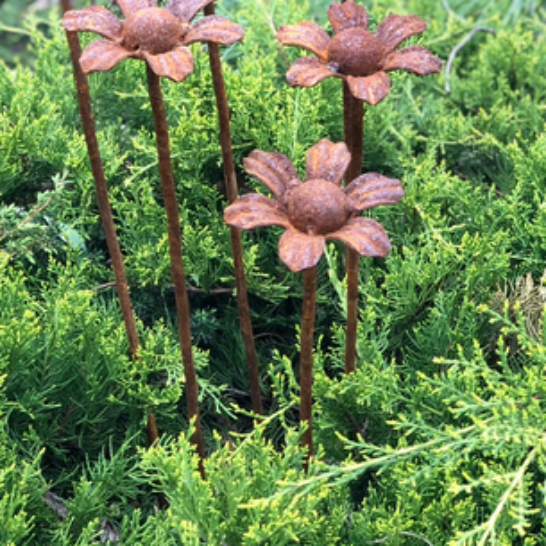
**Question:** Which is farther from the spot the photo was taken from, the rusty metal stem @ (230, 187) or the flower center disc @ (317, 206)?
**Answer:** the rusty metal stem

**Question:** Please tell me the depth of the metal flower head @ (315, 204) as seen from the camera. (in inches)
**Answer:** 32.6 inches

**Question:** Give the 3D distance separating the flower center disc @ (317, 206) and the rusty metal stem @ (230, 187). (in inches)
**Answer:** 6.7 inches

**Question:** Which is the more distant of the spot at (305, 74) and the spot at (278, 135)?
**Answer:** the spot at (278, 135)

